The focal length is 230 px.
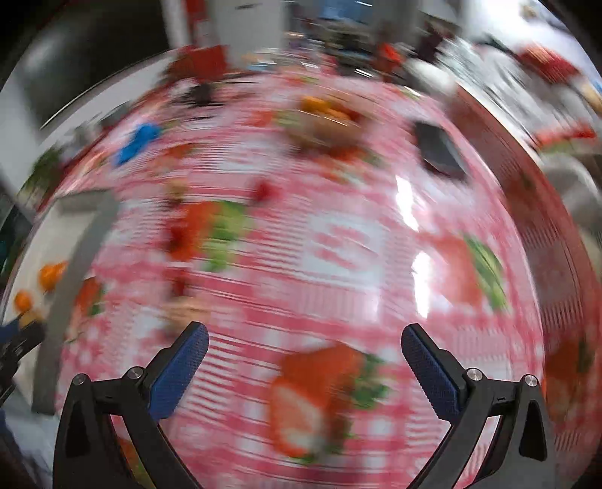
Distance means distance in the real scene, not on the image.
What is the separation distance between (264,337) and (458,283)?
0.168 meters

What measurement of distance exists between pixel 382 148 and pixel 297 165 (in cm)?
12.5

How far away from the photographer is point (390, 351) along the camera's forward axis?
0.145 metres

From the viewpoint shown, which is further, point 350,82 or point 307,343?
point 350,82

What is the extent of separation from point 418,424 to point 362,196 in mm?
208

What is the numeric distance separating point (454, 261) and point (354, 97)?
0.890 ft

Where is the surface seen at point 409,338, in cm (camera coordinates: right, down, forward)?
(5.2, 3.9, 9.9)

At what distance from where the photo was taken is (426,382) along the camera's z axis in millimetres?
77

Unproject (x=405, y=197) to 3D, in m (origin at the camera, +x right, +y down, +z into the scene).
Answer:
(0.109, -0.064, 0.226)

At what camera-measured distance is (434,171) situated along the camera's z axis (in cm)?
25.3

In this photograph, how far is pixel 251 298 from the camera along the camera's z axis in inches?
6.62

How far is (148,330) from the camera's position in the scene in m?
0.152

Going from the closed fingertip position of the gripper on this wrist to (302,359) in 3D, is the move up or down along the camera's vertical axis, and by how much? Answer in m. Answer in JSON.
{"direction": "down", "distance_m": 0.031}

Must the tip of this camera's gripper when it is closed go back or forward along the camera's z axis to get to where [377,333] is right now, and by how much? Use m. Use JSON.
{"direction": "forward", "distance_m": 0.023}

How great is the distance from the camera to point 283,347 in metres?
0.148

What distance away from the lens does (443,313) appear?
0.157 metres

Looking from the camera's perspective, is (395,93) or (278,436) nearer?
(278,436)

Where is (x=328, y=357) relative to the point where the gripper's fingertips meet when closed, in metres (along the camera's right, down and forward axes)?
(0.016, 0.031, 0.015)

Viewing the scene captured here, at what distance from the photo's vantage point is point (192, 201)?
22.9cm

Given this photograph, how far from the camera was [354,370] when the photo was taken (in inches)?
5.48

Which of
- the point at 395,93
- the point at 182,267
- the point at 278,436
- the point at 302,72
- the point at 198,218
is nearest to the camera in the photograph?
the point at 278,436

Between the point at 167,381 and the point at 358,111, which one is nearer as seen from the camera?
the point at 167,381

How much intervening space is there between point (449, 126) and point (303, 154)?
334mm

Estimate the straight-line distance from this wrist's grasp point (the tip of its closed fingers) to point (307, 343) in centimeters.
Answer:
3.1

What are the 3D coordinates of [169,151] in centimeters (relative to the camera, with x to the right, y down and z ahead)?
(-21.5, -17.0, 29.9)

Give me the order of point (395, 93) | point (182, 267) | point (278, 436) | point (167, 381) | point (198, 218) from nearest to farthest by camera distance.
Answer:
point (167, 381) < point (278, 436) < point (182, 267) < point (198, 218) < point (395, 93)

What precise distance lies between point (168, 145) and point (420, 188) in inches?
15.20
